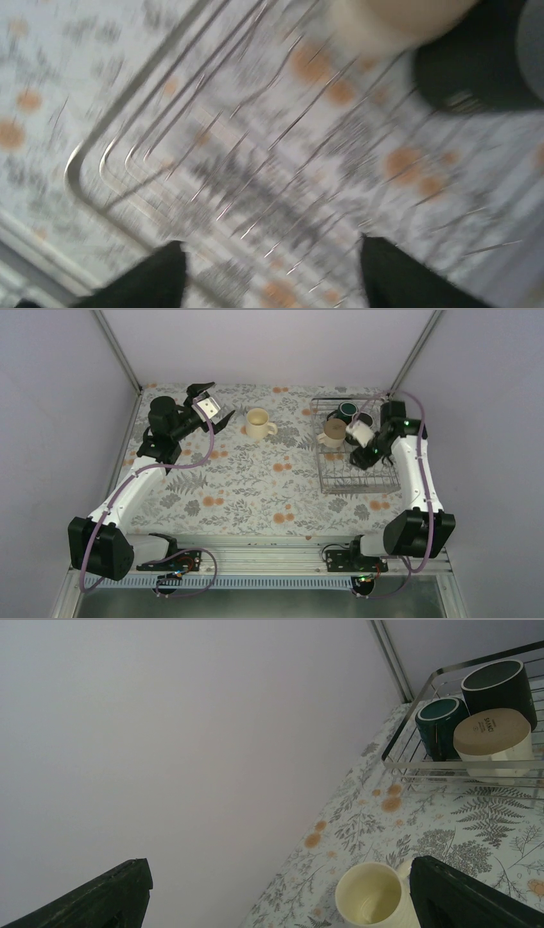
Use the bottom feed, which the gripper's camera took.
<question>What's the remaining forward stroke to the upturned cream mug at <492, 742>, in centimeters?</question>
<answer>Around 30.6 cm to go.</answer>
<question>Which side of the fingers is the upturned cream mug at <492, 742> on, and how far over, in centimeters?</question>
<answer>30.6 cm right, more or less.</answer>
